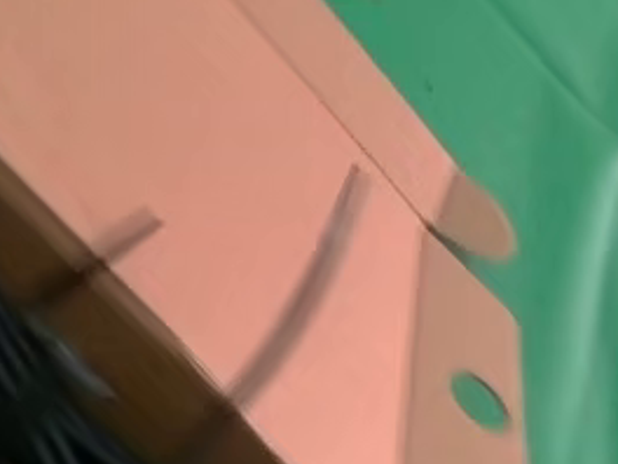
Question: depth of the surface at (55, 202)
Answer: 8.4 inches

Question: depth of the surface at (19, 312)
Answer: 8.6 inches

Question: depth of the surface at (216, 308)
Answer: 9.6 inches

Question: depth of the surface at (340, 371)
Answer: 11.0 inches

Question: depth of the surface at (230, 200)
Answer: 10.9 inches

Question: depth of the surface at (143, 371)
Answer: 9.0 inches

